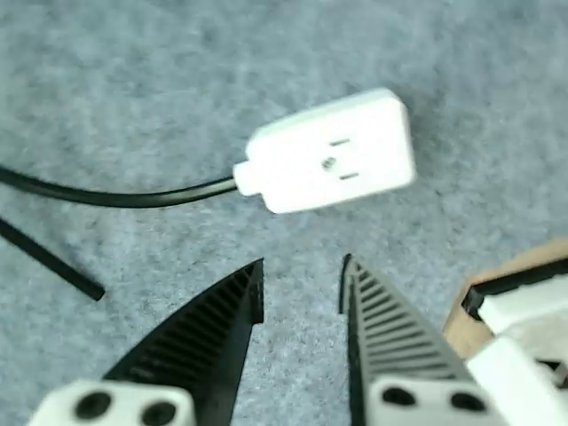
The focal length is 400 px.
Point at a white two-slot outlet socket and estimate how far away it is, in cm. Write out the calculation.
Location: (328, 153)
Endpoints: (234, 177), (409, 132)
Size in the image = √((409 - 234)² + (177 - 132)²) = 181 px
Real size ≈ 5.9 cm
Depth = focal length · real size / size in the image = 400 · 5.9 / 181 = 13.0 cm
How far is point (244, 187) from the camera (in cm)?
13.9
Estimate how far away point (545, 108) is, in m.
0.137
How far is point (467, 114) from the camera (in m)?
0.137
